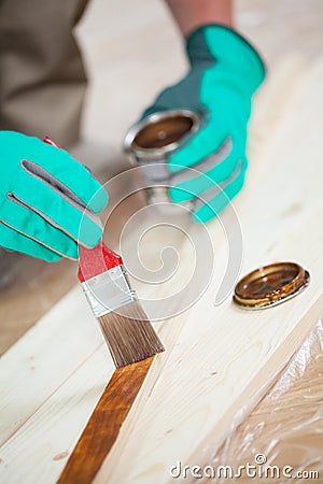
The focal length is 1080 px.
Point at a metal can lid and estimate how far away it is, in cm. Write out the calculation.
Pixel: (270, 285)
Endpoints: (234, 298), (308, 272)
Span in pixels = √((308 - 234)² + (298 - 272)²) = 78 px
Actual span ≈ 6.7 cm
Depth = focal length · actual span / span in pixels = 1080 · 6.7 / 78 = 92.8 cm
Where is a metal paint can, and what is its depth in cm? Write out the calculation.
Pixel: (160, 146)
Endpoints: (148, 201), (178, 109)
Span in pixels = √((178 - 148)² + (201 - 109)²) = 97 px
Actual span ≈ 9.8 cm
Depth = focal length · actual span / span in pixels = 1080 · 9.8 / 97 = 109.1 cm
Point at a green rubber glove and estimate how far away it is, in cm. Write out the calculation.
Pixel: (224, 117)
Endpoints: (202, 221), (224, 27)
Span in pixels = √((224 - 202)² + (221 - 27)²) = 195 px
Actual span ≈ 20.5 cm
Depth = focal length · actual span / span in pixels = 1080 · 20.5 / 195 = 113.5 cm
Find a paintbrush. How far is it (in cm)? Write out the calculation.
Pixel: (114, 302)
Endpoints: (45, 139), (138, 360)
Span in pixels = √((138 - 45)² + (360 - 139)²) = 240 px
Actual span ≈ 19.7 cm
Depth = focal length · actual span / span in pixels = 1080 · 19.7 / 240 = 88.7 cm
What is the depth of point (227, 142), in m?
1.09
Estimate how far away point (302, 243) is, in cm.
97.2
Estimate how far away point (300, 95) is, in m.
1.26
